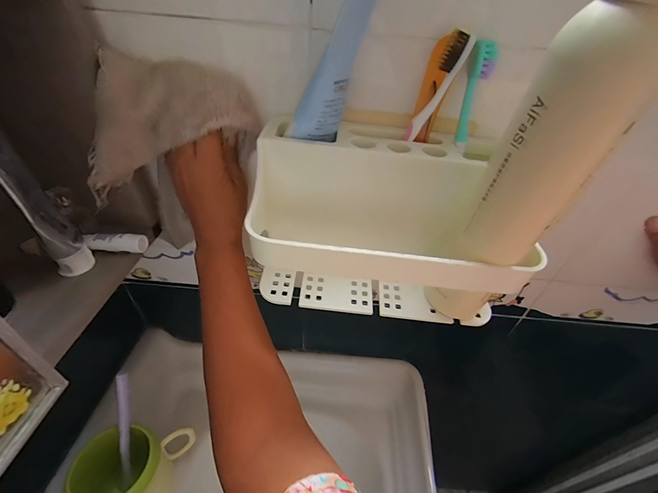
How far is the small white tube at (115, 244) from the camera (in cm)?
29.1
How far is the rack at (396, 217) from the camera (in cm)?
26.9
